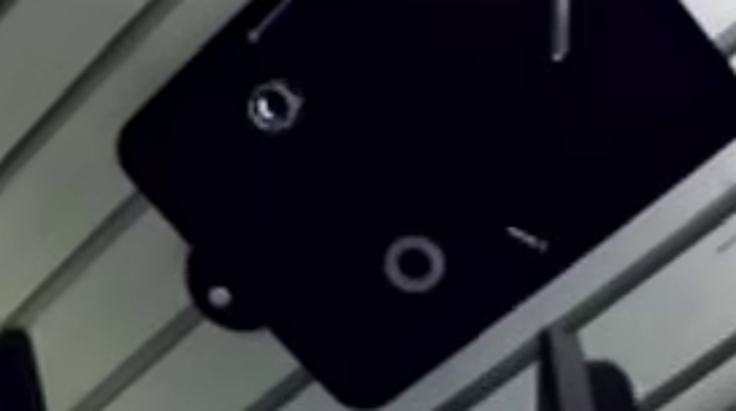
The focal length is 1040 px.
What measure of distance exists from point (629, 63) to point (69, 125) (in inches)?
8.79

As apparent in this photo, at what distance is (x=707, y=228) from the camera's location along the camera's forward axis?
0.387 m

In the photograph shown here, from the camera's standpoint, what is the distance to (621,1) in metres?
0.355

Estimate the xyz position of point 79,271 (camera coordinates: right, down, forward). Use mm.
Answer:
(-125, 28, 438)

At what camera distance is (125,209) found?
0.430 m

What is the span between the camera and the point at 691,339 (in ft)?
1.310

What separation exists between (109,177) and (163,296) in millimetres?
55

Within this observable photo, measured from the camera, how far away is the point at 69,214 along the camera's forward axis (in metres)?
0.428

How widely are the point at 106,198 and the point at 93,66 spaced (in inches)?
2.16

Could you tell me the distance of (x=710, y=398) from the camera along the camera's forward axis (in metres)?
0.407

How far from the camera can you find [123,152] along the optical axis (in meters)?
0.394

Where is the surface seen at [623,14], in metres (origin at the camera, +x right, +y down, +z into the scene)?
(0.090, -0.068, 0.357)

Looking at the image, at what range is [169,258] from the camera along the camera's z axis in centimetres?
42.6

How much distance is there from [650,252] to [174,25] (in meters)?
0.205

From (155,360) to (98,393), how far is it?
0.038m

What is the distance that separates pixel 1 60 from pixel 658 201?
0.272 meters

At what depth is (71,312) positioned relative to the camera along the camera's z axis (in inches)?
17.41

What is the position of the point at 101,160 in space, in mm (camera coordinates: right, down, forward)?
(-110, -19, 417)
